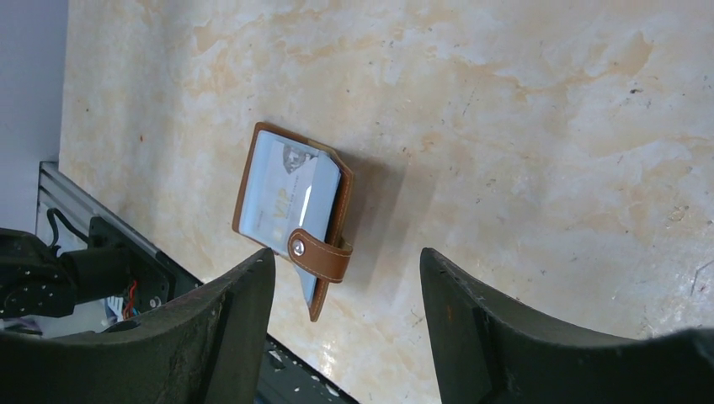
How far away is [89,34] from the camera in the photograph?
1.596ft

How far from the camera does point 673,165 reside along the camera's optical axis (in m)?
0.175

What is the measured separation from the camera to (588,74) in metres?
0.191

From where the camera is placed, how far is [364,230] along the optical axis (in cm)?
27.3

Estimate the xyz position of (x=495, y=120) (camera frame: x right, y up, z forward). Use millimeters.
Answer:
(83, 50, 218)

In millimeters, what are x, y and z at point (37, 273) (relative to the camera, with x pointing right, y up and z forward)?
(-313, -67, 352)

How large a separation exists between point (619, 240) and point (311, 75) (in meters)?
0.235

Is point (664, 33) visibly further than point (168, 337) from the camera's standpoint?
Yes

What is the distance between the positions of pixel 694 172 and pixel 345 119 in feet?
0.672

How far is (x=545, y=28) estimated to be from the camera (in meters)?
0.200

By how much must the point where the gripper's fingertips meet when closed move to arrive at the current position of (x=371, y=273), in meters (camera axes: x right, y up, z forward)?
(0.015, -0.031, 0.123)

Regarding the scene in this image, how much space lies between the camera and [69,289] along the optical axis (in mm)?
379

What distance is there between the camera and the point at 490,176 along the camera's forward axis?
0.727 feet

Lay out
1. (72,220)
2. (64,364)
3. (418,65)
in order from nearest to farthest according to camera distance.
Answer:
(64,364), (418,65), (72,220)

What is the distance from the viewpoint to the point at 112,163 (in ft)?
1.561

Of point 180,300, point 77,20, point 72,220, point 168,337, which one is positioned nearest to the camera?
point 168,337

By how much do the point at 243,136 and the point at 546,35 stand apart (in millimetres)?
253

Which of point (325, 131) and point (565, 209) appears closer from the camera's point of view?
point (565, 209)

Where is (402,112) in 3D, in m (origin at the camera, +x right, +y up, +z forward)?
(0.031, 0.063, 0.250)

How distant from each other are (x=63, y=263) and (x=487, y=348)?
0.485 meters

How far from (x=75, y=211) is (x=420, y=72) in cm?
56.9

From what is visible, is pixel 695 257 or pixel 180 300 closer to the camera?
pixel 180 300

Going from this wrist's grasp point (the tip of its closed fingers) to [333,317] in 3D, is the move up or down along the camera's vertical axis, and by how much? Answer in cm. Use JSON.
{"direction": "down", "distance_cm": 7.1}

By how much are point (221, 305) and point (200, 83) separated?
1.109ft

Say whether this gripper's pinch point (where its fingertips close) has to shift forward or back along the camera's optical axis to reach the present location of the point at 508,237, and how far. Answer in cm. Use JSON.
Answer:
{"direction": "forward", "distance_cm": 6.9}

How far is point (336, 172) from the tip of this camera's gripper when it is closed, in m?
0.087

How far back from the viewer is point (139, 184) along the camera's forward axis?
0.443 m
